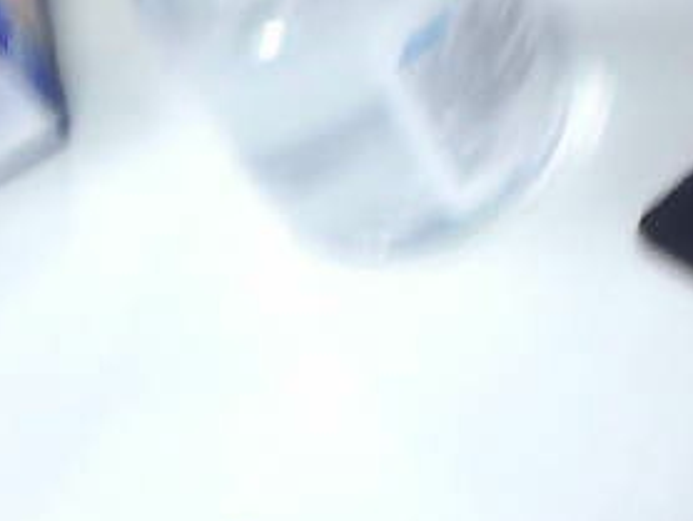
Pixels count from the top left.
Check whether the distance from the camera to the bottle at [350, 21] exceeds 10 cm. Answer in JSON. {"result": true}
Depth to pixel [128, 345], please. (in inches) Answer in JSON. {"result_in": 11.6}
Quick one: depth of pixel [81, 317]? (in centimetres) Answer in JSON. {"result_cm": 31.0}
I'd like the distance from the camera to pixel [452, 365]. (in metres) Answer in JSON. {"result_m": 0.246}
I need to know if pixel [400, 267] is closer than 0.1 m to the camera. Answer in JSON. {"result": false}
